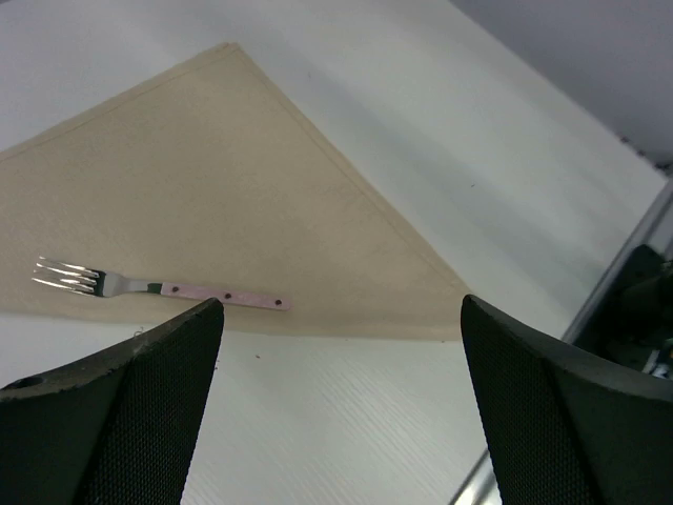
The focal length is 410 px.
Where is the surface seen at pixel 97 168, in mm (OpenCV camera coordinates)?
(-243, -86, 406)

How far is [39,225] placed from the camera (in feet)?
1.23

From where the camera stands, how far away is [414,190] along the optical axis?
470 millimetres

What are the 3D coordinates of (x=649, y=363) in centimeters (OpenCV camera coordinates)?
(33.1, 11.7, 44.0)

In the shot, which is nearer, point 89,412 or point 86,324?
point 89,412

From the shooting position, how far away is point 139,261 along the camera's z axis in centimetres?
37.8

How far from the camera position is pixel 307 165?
17.88 inches

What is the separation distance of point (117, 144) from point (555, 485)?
0.46 meters

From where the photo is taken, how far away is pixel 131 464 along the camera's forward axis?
0.09 metres

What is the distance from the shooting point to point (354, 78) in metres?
0.52

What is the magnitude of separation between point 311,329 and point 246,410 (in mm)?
90

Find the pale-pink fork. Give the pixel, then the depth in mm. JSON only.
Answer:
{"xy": [158, 287], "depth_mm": 371}

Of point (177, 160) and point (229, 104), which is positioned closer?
point (177, 160)

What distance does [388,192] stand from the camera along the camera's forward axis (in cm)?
46.3

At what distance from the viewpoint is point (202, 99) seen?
46.1cm

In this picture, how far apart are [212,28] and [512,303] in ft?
1.58

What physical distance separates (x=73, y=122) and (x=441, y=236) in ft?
1.33

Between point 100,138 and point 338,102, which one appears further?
point 338,102
